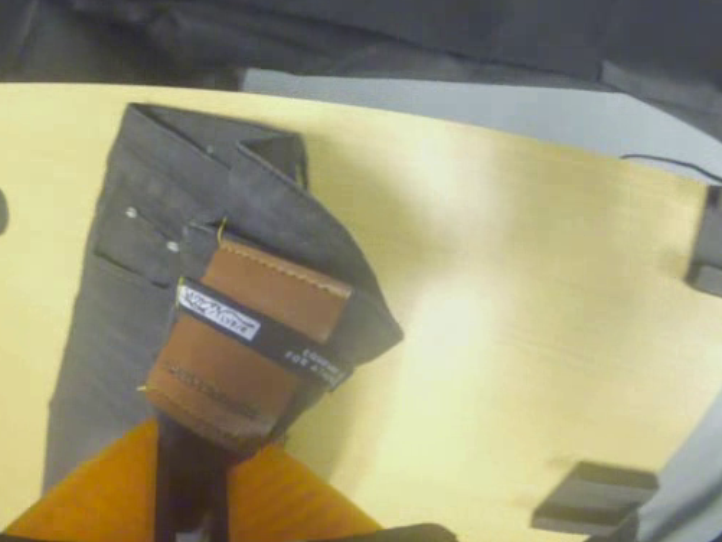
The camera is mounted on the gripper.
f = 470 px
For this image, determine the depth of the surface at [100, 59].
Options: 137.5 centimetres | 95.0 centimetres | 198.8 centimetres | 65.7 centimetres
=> 65.7 centimetres
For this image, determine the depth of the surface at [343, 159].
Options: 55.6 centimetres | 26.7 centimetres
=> 26.7 centimetres
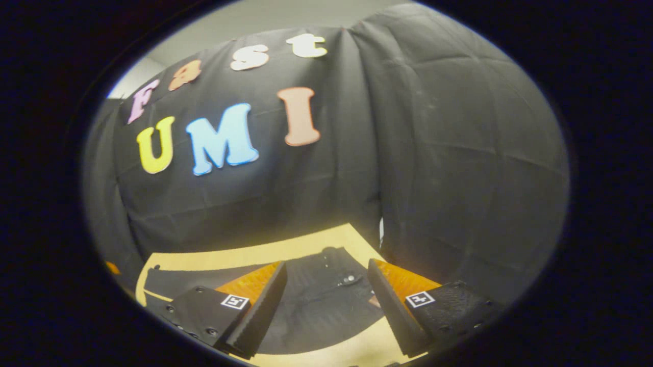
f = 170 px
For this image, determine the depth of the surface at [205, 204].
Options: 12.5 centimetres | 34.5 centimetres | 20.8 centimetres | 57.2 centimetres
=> 57.2 centimetres
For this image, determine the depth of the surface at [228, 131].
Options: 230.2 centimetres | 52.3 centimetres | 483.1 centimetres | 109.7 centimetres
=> 52.3 centimetres
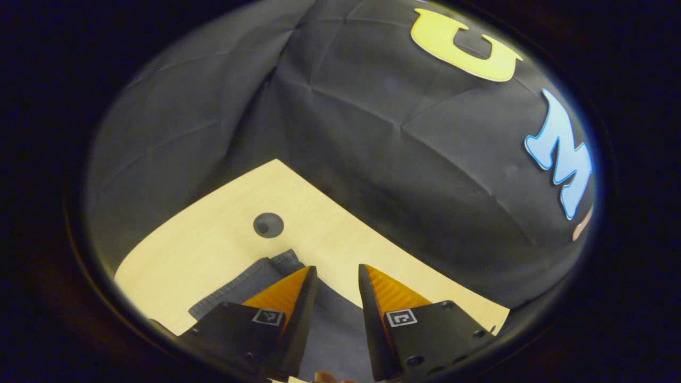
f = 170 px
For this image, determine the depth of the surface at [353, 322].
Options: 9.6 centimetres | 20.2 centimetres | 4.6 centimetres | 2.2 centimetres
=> 20.2 centimetres
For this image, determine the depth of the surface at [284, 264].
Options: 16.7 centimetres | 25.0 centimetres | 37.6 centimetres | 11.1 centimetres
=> 25.0 centimetres
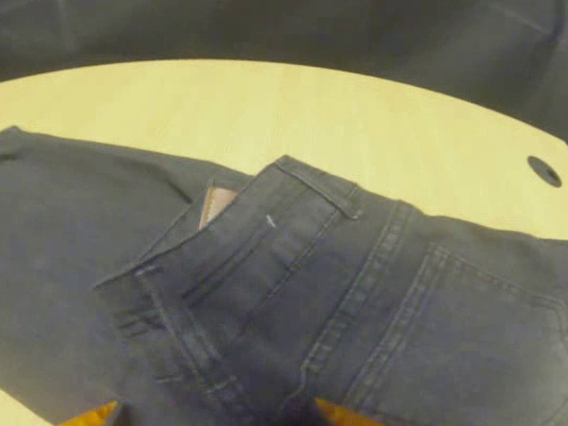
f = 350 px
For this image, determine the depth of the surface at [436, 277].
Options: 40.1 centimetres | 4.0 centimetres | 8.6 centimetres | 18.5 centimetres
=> 18.5 centimetres
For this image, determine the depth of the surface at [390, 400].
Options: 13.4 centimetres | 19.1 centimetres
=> 13.4 centimetres
